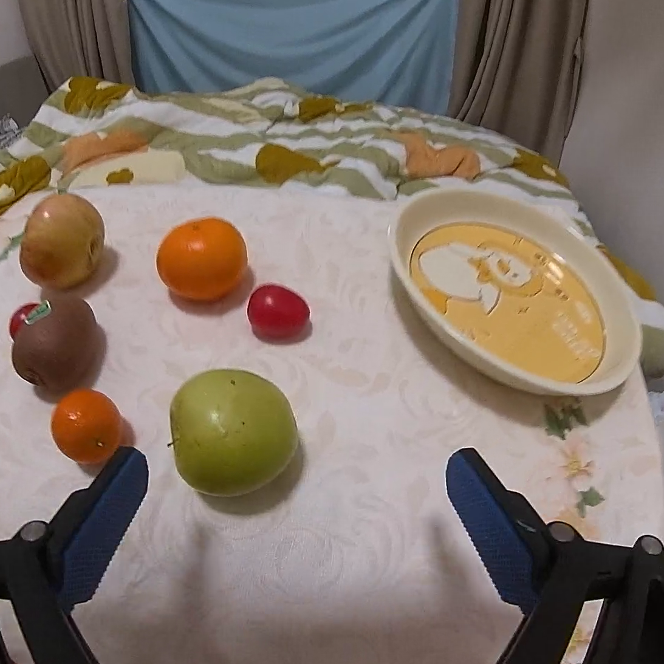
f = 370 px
When the green apple at (234, 428) and the kiwi at (56, 349) are compared by camera distance, the farther is the kiwi.
Edge to edge, the green apple at (234, 428) spans 2 inches.
The distance between the camera and the yellow bowl at (528, 294) comes out to 9 inches.
The red cherry tomato at (279, 313) has a depth from the camera of 8 inches.
